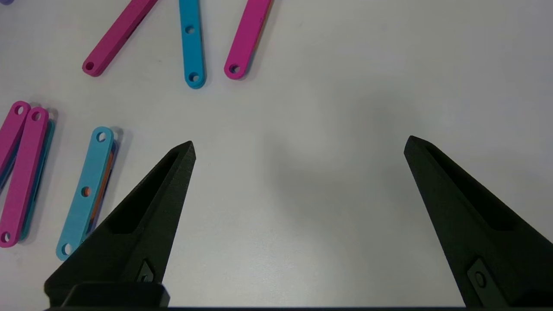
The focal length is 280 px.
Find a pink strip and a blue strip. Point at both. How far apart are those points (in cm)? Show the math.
Pink strip: at (239, 71), depth ≈ 24.7 cm
Blue strip: at (191, 18), depth ≈ 26.8 cm
Gap across the image ≈ 7.6 cm
Depth gap = 26.8 - 24.7 = 2.1 cm
Straight-line distance = √(gap across the image² + depth gap²) = √(7.6² + 2.1²) = 7.9 cm
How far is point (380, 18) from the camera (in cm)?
25.2
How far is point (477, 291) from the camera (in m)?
0.08
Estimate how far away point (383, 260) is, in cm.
21.5
